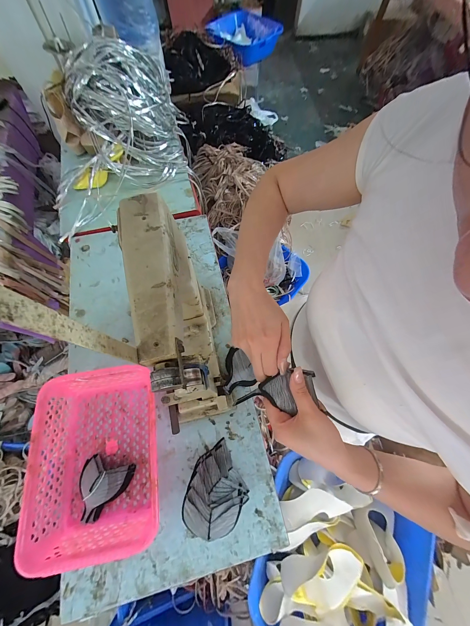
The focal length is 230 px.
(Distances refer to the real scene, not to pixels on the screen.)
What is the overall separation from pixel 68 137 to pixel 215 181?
0.839 meters

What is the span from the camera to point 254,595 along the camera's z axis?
2.636 ft

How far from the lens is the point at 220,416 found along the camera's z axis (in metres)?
0.618

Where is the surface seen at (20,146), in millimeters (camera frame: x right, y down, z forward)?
(-1189, -923, 1263)

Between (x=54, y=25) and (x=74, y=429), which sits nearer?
(x=74, y=429)

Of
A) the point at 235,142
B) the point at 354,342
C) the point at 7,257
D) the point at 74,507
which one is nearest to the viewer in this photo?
the point at 354,342

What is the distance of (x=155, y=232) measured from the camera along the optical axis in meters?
0.346

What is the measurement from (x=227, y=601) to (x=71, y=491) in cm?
80.8

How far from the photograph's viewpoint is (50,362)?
1364mm

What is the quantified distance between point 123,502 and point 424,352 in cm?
69.6

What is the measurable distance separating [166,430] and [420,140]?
70.3 centimetres

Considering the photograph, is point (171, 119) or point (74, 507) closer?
point (74, 507)

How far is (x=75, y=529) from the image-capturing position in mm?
518

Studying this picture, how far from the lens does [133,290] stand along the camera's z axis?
30.8 centimetres

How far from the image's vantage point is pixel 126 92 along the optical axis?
2.842 ft

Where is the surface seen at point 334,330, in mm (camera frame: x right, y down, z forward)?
(114, 20, 263)

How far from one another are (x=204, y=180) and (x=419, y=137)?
1.598 m

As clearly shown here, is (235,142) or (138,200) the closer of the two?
(138,200)

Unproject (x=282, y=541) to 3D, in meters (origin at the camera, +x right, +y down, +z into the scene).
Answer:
(0.109, 0.526, 0.524)

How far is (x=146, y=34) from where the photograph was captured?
138.8 cm

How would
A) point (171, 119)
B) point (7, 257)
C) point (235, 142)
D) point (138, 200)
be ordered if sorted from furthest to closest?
point (235, 142) > point (171, 119) > point (7, 257) > point (138, 200)

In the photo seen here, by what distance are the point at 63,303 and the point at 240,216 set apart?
1.115 metres

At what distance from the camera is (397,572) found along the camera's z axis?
73.3 cm
